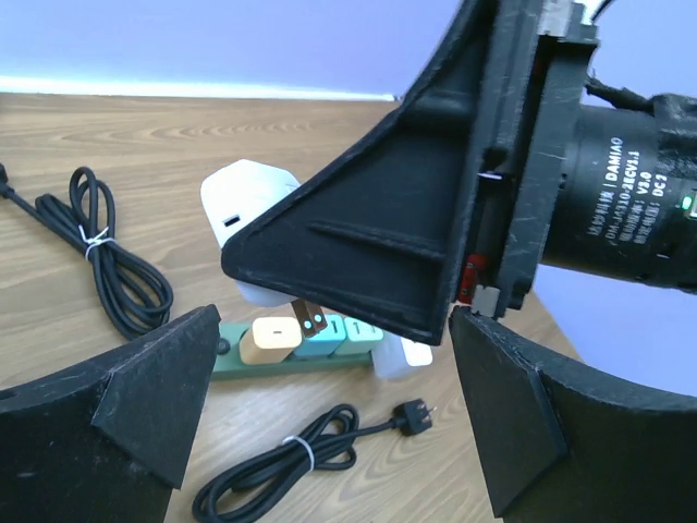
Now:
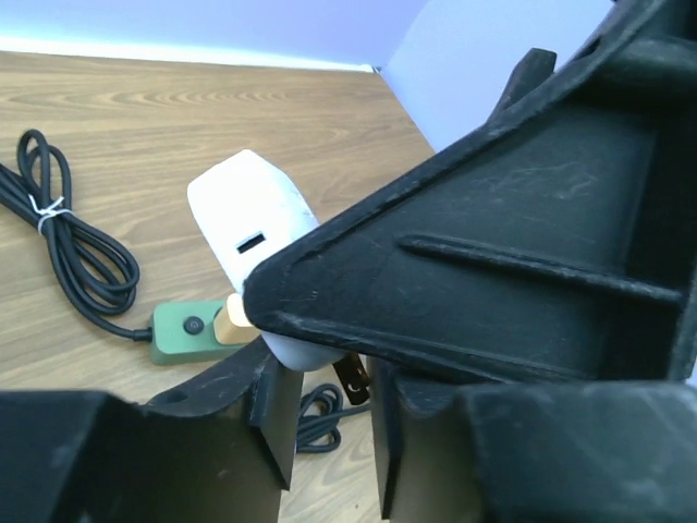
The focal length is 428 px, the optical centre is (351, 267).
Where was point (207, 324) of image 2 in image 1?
[233, 345]
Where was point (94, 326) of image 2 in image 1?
hidden
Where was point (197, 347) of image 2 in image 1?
[224, 366]
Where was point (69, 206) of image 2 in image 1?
[112, 235]
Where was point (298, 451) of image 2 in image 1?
[316, 468]
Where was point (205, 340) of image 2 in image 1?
[231, 360]
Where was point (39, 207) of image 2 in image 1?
[87, 237]
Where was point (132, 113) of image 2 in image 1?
[169, 147]
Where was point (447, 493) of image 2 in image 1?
on the gripper
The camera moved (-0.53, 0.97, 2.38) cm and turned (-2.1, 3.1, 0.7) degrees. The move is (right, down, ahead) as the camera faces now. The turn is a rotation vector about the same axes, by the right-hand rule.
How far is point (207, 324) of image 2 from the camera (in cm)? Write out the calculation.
Same point in image 1: (233, 345)
Lens distortion: small
With the camera's turn undone = (233, 345) rotated by (2.1, -3.1, -0.7) degrees = (209, 332)
Parallax in y = 332 - 324 = 8 px, too small to triangulate
Depth by eye ≈ 36.0 cm
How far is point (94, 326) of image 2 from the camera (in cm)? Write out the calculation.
Same point in image 1: hidden, so can't triangulate
Depth by eye ≈ 34.0 cm
